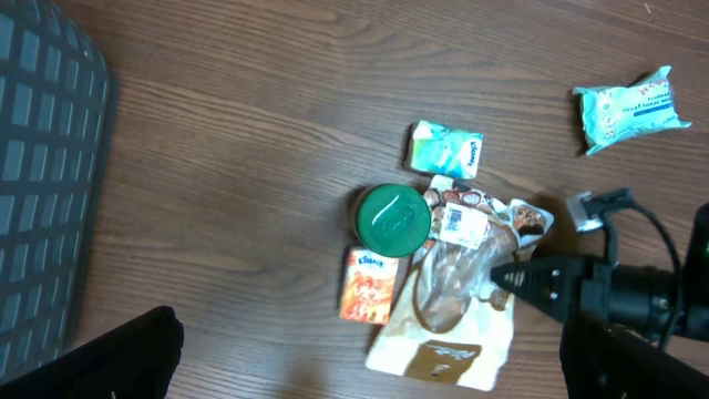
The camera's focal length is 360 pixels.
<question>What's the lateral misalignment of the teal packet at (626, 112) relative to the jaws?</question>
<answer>Right: 297 mm.</answer>
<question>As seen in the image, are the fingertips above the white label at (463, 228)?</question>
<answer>No.</answer>
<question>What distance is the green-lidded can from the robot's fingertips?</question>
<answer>About 219 mm.</answer>
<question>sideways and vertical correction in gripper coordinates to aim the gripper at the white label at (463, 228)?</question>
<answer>Right: 115 mm / down: 124 mm.</answer>
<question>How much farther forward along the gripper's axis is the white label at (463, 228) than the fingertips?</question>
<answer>About 261 mm.</answer>
